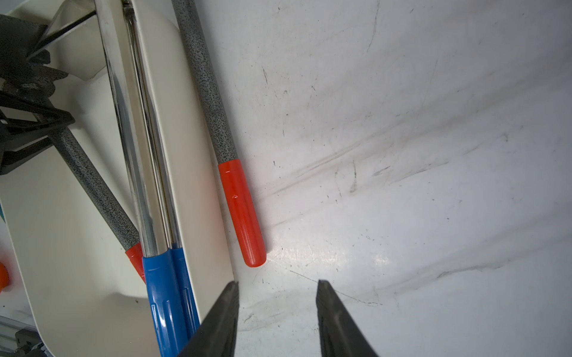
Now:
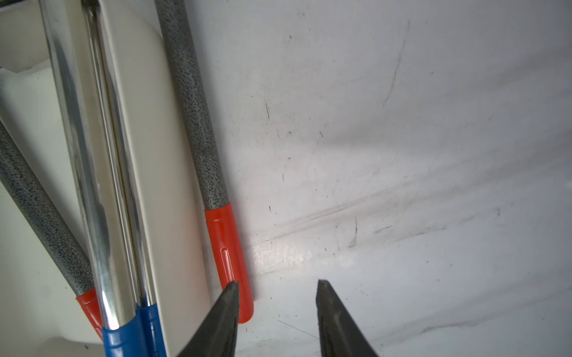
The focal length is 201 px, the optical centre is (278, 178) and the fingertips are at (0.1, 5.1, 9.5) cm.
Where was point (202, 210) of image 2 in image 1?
[217, 168]
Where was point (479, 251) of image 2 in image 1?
[490, 183]
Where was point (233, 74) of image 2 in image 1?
[235, 50]
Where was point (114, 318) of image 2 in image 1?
[151, 250]
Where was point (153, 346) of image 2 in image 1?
[182, 282]
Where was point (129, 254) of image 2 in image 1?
[161, 203]
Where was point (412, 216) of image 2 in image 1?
[410, 154]
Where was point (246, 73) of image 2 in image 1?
[245, 46]
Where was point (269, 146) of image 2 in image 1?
[269, 106]
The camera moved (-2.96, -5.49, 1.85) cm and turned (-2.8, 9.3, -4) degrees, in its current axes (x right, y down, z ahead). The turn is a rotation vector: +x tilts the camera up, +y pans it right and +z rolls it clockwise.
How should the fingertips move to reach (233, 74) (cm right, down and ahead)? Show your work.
Match in image 1: (235, 50)
Lens distortion: small
Without the rotation = (235, 50) rotated by (2.8, -9.3, 4) degrees = (208, 25)
Parallax in y = 25 - 74 = -49 px
Pixels from centre = 25 - 178 = -153 px
Depth = (focal length * move down - pixels from centre * move ahead) / parallax = (201 * (-5.49) - (-153) * 1.85) / (-49) = (-1103.49 - (-283.05)) / (-49) = -820.44 / (-49) = 16.7 cm
Right of the camera ~ -3.8 cm
Down from the camera ~ -8.1 cm
Offset = (right, down, depth) - fingertips = (-3.8, -8.1, 16.7) - (0.1, 5.1, 9.5) = (-3.9, -13.2, 7.2) cm
Would the fingertips close on that exact spot? no
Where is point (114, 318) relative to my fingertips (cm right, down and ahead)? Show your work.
Match in image 1: (151, 250)
Lens distortion: small
Without the rotation = (151, 250) rotated by (2.8, -9.3, 4) degrees = (97, 236)
Parallax in y = 236 - 318 = -82 px
Pixels from centre = 236 - 178 = 58 px
Depth = (focal length * move down - pixels from centre * move ahead) / parallax = (201 * (-5.49) - 58 * 1.85) / (-82) = (-1103.49 - 107.3) / (-82) = -1210.79 / (-82) = 14.8 cm
Right of the camera ~ -12.1 cm
Down from the camera ~ 9.7 cm
Offset = (right, down, depth) - fingertips = (-12.1, 9.7, 14.8) - (0.1, 5.1, 9.5) = (-12.2, 4.6, 5.3) cm
Would the fingertips close on that exact spot? no
